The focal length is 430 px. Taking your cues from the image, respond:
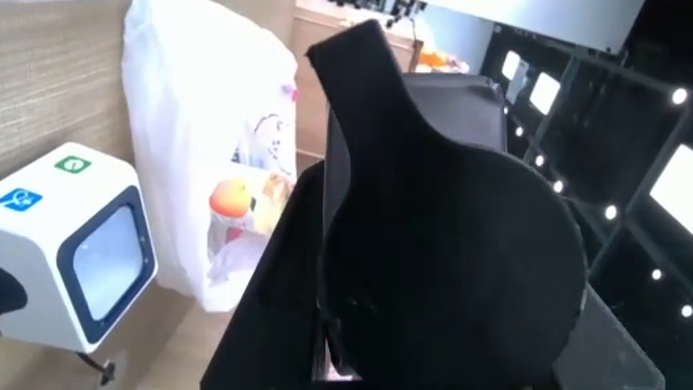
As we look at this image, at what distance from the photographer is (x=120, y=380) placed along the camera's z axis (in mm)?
522

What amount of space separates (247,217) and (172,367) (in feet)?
0.964

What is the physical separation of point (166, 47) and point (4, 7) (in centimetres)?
11.9

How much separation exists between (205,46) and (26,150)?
0.145 m

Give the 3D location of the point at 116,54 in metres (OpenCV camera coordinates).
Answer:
(-0.183, -0.112, 0.350)

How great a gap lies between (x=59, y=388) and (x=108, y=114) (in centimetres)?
25.6

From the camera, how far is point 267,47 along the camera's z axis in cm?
38.6

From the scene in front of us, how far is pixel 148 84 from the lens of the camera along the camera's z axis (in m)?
0.360

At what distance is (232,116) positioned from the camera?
364 millimetres

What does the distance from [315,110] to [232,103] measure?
56.3cm

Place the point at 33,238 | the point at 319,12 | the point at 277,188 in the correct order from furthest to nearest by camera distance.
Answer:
the point at 319,12 → the point at 277,188 → the point at 33,238

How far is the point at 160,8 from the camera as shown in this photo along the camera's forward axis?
345 millimetres

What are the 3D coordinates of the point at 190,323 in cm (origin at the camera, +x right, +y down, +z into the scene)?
(-23.4, 19.4, 65.7)

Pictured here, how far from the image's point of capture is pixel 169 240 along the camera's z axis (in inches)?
16.16

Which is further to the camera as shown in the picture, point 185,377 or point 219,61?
point 185,377

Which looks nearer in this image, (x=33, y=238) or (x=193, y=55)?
(x=33, y=238)

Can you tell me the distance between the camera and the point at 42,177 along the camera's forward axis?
275 mm

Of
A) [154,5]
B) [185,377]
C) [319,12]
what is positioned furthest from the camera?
[319,12]

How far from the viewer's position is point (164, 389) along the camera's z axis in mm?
560

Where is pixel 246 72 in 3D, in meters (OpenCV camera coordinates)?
(-0.083, -0.103, 0.365)

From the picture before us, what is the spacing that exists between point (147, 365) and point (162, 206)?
29.9 cm

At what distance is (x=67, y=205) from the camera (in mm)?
265
